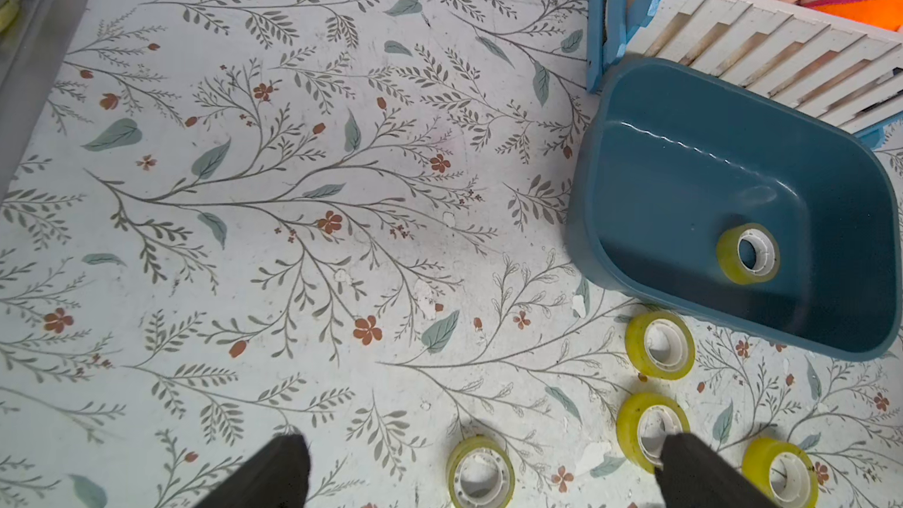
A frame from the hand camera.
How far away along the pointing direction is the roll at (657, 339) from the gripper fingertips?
Approx. 0.174 m.
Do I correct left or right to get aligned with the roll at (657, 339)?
For the roll at (657, 339), it's right.
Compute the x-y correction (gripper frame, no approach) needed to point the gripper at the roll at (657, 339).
The gripper should go 0.125 m to the right and 0.118 m down.
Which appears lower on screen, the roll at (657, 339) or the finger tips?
In the shot, the finger tips appear lower than the roll at (657, 339).
